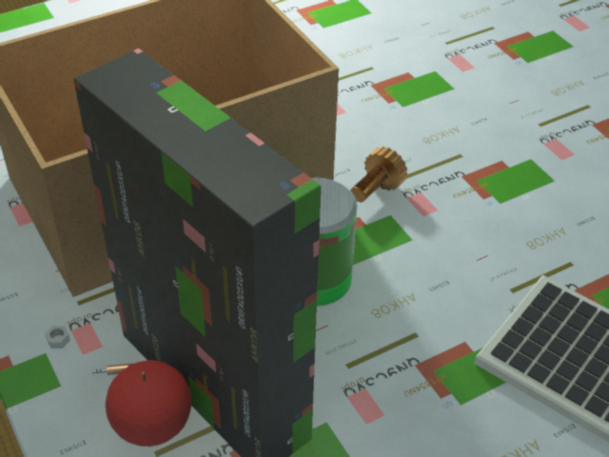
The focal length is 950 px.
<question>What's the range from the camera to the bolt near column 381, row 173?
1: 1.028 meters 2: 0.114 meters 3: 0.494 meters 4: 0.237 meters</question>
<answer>1</answer>
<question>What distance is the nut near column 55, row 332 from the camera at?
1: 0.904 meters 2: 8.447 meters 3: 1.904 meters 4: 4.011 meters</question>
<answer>1</answer>
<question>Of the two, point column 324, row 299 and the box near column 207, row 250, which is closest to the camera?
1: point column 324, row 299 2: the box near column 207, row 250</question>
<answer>2</answer>
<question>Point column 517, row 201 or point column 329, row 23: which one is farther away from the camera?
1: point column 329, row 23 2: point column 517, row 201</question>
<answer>1</answer>
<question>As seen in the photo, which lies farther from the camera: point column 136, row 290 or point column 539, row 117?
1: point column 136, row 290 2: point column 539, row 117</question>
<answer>2</answer>
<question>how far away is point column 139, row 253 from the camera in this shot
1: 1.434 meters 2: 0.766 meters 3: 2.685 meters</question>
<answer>2</answer>
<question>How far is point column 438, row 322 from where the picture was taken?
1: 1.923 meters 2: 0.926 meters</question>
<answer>2</answer>
